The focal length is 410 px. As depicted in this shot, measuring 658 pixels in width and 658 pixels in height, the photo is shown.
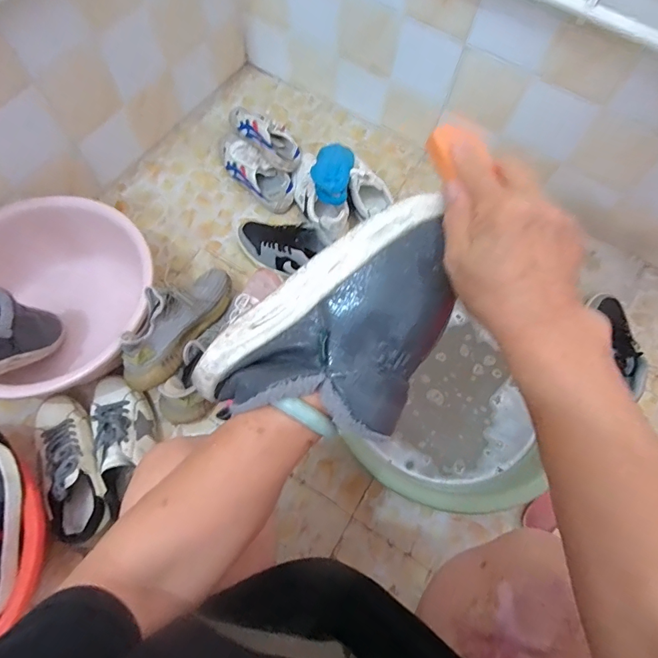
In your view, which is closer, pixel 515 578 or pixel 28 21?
pixel 515 578

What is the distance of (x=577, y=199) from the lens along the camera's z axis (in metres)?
0.943

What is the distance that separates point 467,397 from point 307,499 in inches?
13.62

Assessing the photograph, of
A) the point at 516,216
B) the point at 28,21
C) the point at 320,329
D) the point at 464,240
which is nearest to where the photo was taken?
the point at 516,216

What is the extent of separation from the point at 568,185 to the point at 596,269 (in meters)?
0.202

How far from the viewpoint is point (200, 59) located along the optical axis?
1.013m

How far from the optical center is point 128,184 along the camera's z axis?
100.2 centimetres

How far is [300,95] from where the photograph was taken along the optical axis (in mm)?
1128

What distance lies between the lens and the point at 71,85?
0.774m

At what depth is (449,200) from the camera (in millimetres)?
301

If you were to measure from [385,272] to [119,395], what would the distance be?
0.656 m

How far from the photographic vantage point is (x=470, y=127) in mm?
937

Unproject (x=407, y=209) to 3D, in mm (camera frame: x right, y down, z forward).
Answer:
(58, -88, 303)

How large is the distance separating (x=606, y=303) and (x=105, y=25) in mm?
1136

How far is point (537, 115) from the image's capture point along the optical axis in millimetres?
856

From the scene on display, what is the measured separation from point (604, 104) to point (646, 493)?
824 mm

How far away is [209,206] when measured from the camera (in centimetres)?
98.0

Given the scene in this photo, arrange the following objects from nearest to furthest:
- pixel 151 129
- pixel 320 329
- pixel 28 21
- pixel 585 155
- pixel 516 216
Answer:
pixel 516 216
pixel 320 329
pixel 28 21
pixel 585 155
pixel 151 129

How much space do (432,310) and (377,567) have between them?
1.969 ft

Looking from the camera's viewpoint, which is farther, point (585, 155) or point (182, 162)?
point (182, 162)

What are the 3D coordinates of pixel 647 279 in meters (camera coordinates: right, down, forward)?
(0.725, -0.112, 0.944)

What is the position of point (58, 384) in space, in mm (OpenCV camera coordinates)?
(-432, 88, 659)

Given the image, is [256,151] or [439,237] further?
[256,151]
